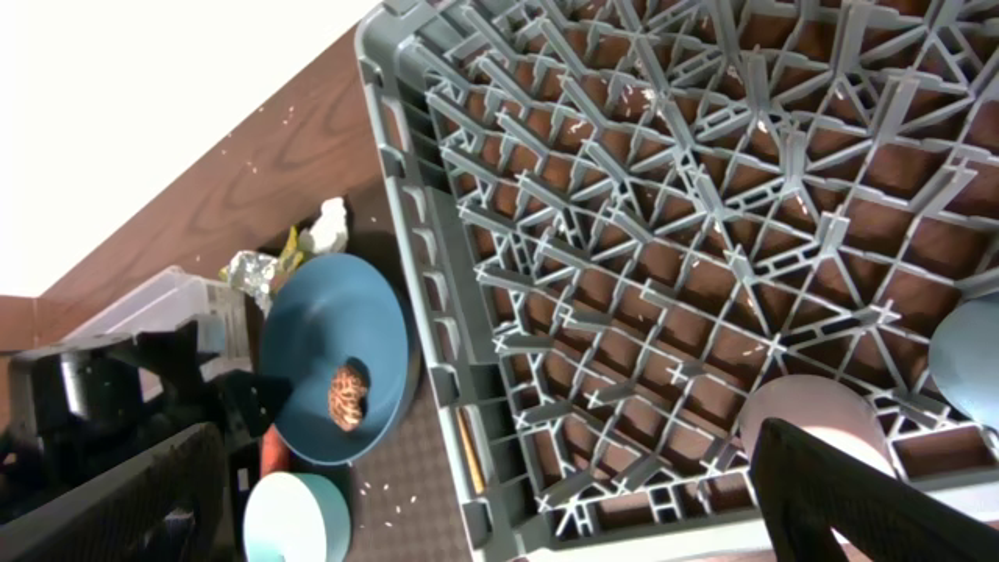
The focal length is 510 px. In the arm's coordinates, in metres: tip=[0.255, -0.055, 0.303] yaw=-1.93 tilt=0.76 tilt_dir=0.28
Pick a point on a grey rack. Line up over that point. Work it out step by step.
Grey rack: at (578, 231)
Going straight down, the gripper lands at: (712, 389)
Gap right in the image: about -0.094 m
Gap up in the image: about 0.124 m
Image right, in the arm's axes = (cos(yaw), sin(yaw)) = (cos(-1.93), sin(-1.93)) = (-0.352, -0.936)
Image up, in the arm's axes = (-sin(yaw), cos(yaw)) = (0.936, -0.352)
Move = gap right * image right + gap up * image up = -0.094 * (-0.352, -0.936) + 0.124 * (0.936, -0.352) = (0.149, 0.044) m
New position = tip + move = (0.255, -0.055) + (0.149, 0.044) = (0.404, -0.011) m
Length of the move = sqrt(0.149^2 + 0.044^2) = 0.155 m
Lined up before moving (within 0.02 m)? 0.155 >= 0.02, so no
